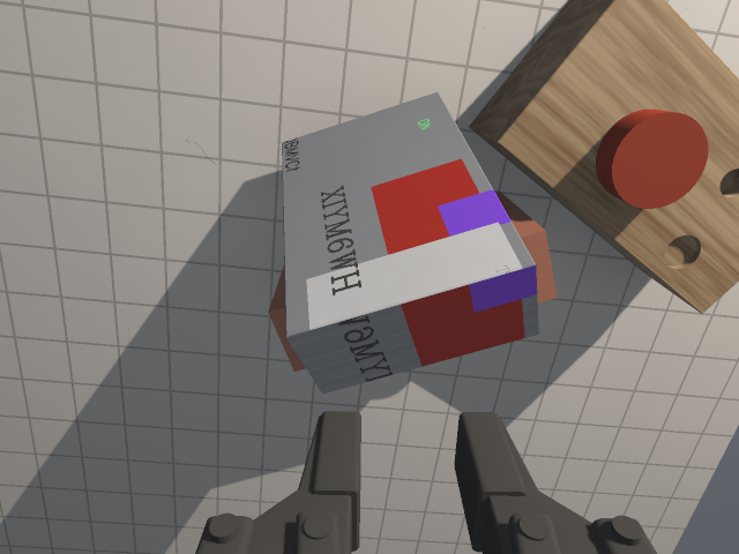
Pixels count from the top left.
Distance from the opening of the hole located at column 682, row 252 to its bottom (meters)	0.004
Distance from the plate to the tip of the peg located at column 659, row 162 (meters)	0.016
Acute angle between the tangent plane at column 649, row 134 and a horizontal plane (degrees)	0
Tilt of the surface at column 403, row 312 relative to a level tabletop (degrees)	21
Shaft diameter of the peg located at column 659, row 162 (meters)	0.043
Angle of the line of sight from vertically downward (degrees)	23
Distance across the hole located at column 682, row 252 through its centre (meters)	0.019
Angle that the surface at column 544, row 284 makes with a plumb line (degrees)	90
